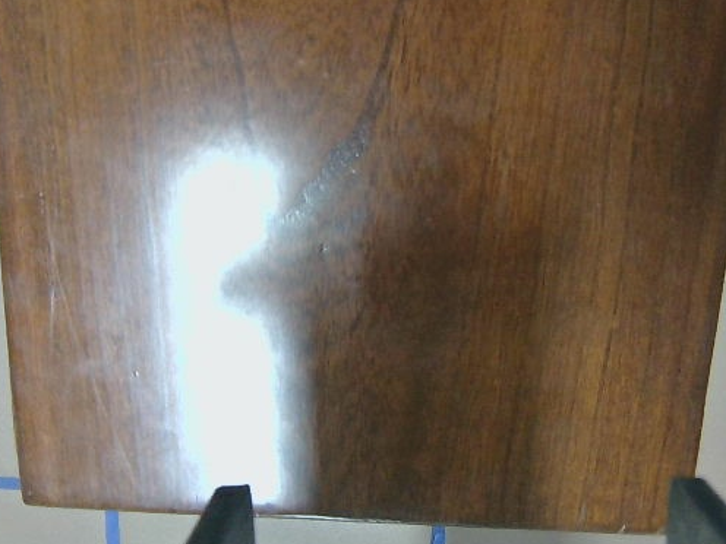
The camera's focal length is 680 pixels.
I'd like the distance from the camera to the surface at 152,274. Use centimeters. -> ~24.7 cm
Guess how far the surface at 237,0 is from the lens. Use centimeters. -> ~22.3 cm
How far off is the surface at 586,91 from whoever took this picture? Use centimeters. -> ~22.2 cm
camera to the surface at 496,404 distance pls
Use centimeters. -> ~25.0 cm
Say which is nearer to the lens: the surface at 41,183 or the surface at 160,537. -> The surface at 41,183
